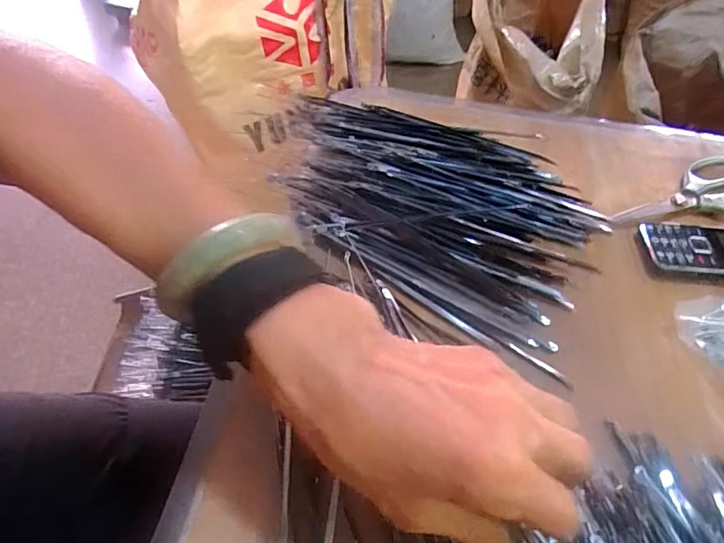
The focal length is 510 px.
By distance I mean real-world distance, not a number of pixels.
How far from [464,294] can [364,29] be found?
0.628 metres

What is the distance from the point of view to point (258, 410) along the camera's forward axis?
31.2cm

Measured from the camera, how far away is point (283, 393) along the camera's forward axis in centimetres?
20.9

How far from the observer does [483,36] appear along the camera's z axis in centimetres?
79.8

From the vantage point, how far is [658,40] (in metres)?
0.734

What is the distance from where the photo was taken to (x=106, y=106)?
241 millimetres

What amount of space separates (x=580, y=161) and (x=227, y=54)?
528 mm

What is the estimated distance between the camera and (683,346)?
0.353m

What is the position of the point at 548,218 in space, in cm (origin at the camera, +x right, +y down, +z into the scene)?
(15.8, -4.5, 42.4)

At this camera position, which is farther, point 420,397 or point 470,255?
point 470,255

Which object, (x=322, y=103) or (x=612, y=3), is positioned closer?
(x=322, y=103)

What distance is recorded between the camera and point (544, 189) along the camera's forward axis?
1.464 ft

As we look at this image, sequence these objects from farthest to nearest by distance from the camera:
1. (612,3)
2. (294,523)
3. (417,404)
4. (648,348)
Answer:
(612,3)
(648,348)
(294,523)
(417,404)

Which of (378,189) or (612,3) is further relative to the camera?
(612,3)

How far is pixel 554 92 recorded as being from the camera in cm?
66.6

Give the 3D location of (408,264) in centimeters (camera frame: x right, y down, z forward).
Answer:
(3.6, -0.5, 38.6)

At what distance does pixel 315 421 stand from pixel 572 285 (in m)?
0.261

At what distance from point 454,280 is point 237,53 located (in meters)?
0.554

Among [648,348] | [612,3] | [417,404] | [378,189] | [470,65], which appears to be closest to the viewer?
[417,404]

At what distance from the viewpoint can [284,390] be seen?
8.22 inches

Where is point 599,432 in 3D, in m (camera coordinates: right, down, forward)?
(0.147, 0.100, 0.308)

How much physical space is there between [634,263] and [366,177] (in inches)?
9.14

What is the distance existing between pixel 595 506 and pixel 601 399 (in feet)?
0.249
